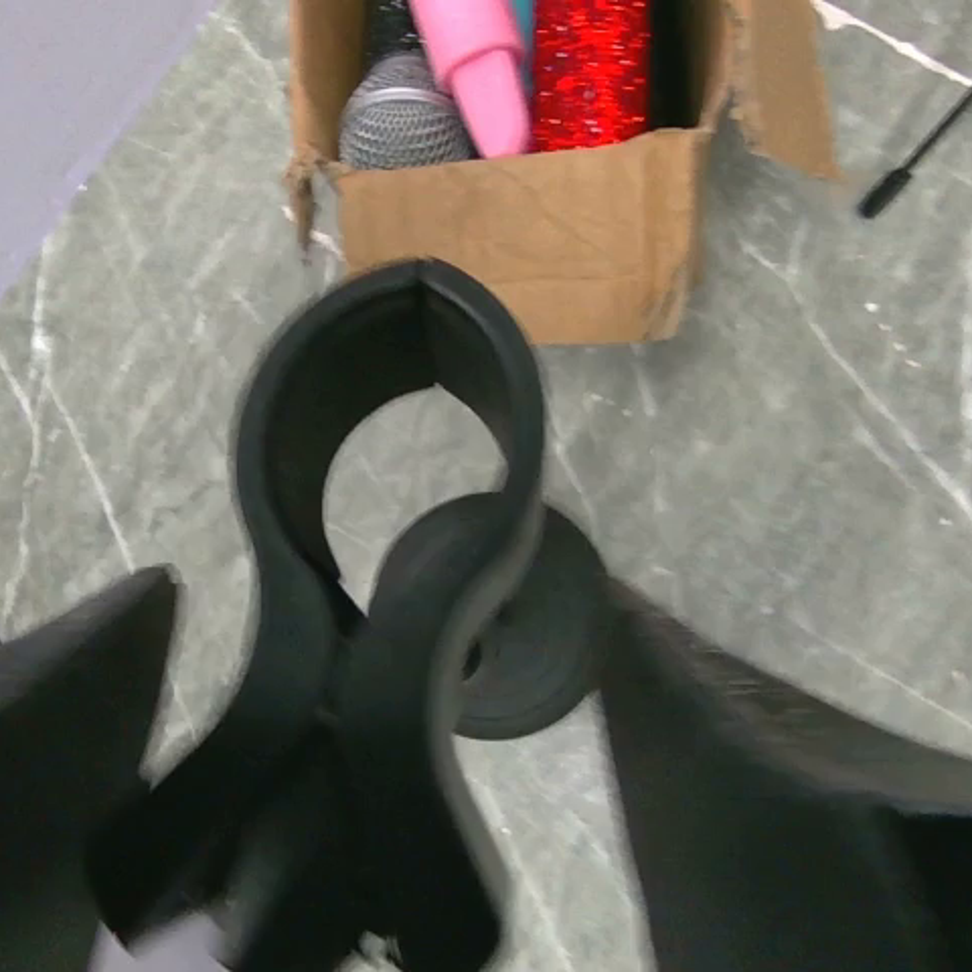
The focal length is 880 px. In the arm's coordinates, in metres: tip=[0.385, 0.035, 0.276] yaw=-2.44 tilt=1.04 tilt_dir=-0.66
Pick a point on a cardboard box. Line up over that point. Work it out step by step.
Cardboard box: pixel (565, 223)
Going straight down, the gripper lands at: (381, 593)
Gap right in the picture ≈ 0.010 m
Gap up in the picture ≈ 0.122 m
Picture right, in the arm's axes = (cos(yaw), sin(yaw)) = (cos(-2.44), sin(-2.44)) = (-0.764, -0.645)
Picture up, in the arm's axes = (-sin(yaw), cos(yaw)) = (0.645, -0.764)
Move = gap right · picture right + gap up · picture up = 0.010 · (-0.764, -0.645) + 0.122 · (0.645, -0.764) = (0.071, -0.100) m
Target = tip + move = (0.385, 0.035) + (0.071, -0.100) = (0.456, -0.065) m
Length of the move = √(0.071² + (-0.100)²) = 0.123 m
Lined up already (within 0.02 m)? 0.123 ≥ 0.02, so no
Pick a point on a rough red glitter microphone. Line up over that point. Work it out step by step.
Rough red glitter microphone: pixel (600, 120)
Going straight down, the gripper lands at: (381, 593)
Gap right in the picture ≈ 0.022 m
Gap up in the picture ≈ 0.156 m
Picture right, in the arm's axes = (cos(yaw), sin(yaw)) = (cos(-2.44), sin(-2.44)) = (-0.764, -0.645)
Picture up, in the arm's axes = (-sin(yaw), cos(yaw)) = (0.645, -0.764)
Move = gap right · picture right + gap up · picture up = 0.022 · (-0.764, -0.645) + 0.156 · (0.645, -0.764) = (0.084, -0.133) m
Target = tip + move = (0.385, 0.035) + (0.084, -0.133) = (0.469, -0.098) m
Length of the move = √(0.084² + (-0.133)²) = 0.157 m
Lined up already (within 0.02 m)? 0.157 ≥ 0.02, so no
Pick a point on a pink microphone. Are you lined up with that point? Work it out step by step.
Pink microphone: pixel (470, 55)
Going straight down, the gripper lands at: (381, 593)
Gap right in the picture ≈ -0.019 m, after correcting for the viewing angle (in raw pixels, the point is right of the landing spot)
Gap up in the picture ≈ 0.179 m
Picture right, in the arm's axes = (cos(yaw), sin(yaw)) = (cos(-2.44), sin(-2.44)) = (-0.764, -0.645)
Picture up, in the arm's axes = (-sin(yaw), cos(yaw)) = (0.645, -0.764)
Move = gap right · picture right + gap up · picture up = -0.019 · (-0.764, -0.645) + 0.179 · (0.645, -0.764) = (0.130, -0.125) m
Target = tip + move = (0.385, 0.035) + (0.130, -0.125) = (0.515, -0.090) m
Length of the move = √(0.130² + (-0.125)²) = 0.180 m
Lined up (within 0.02 m)? 0.180 ≥ 0.02, so no
